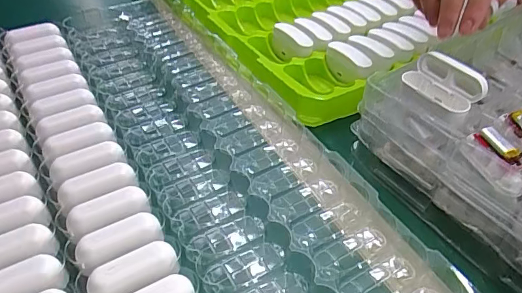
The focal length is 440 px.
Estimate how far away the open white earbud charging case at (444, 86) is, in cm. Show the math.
Edge pixels: (418, 59), (484, 98)
Physical span: about 6.6 cm
Span in the image = sqrt((484 - 418)^2 + (98 - 59)^2) = 77 px
Depth = focal length * physical span / span in the image = 440 * 6.6 / 77 = 37.7 cm
